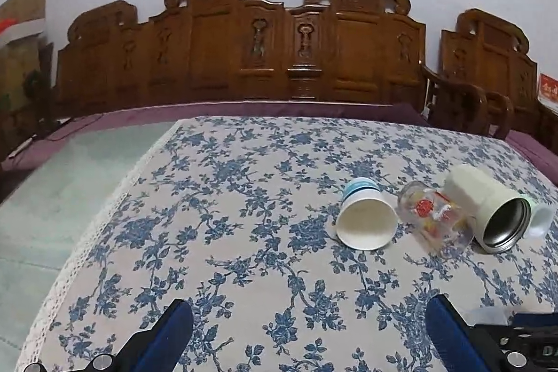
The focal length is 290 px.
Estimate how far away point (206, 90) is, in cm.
124.2
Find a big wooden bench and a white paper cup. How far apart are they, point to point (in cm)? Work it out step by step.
Big wooden bench: at (240, 44), depth ≈ 116.4 cm
White paper cup: at (364, 214), depth ≈ 32.4 cm
Gap across the image ≈ 90.2 cm
Depth gap = 116.4 − 32.4 = 84.0 cm
Total distance = √(gap across the image² + depth gap²) = √(90.2² + 84.0²) = 123.3 cm
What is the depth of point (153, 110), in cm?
114.9
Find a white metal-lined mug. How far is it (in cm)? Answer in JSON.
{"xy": [484, 204], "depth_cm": 32.4}
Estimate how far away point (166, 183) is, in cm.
43.6
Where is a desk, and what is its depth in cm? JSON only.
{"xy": [235, 199], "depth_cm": 41.4}
